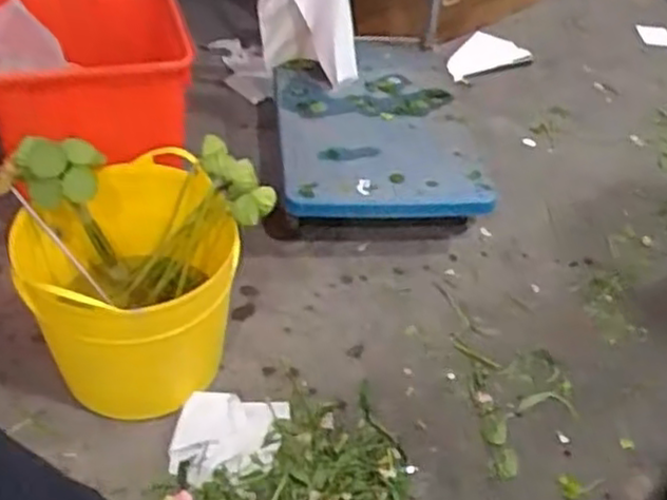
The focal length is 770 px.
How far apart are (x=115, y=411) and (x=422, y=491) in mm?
711

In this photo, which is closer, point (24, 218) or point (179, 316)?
point (179, 316)

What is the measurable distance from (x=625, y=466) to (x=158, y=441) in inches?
42.86

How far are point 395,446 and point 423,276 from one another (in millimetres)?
652

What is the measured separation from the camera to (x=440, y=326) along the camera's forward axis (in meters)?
2.066

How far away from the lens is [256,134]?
253.2cm

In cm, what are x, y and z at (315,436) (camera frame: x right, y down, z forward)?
(-4.2, 42.8, 176.9)

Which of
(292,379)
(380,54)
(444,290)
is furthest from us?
(380,54)

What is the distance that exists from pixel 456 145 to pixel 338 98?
422 mm

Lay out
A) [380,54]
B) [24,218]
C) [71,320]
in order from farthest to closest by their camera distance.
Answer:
[380,54] > [24,218] > [71,320]

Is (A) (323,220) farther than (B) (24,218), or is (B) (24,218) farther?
(A) (323,220)

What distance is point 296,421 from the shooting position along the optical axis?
179.7 cm

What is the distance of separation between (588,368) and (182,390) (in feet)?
3.844

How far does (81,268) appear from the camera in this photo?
182.9 cm

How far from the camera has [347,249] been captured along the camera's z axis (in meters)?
2.294

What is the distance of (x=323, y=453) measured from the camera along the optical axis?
173.1 centimetres

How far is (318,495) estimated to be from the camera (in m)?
1.658

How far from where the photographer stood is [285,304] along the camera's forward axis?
205.1 centimetres

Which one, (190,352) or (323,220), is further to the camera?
(323,220)

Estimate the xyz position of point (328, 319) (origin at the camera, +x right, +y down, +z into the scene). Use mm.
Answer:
(-12, 184, 2048)

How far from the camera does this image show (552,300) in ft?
7.349

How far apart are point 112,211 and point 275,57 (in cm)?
104.3

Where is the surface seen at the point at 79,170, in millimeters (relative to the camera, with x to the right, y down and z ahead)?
(-521, -164, 1597)
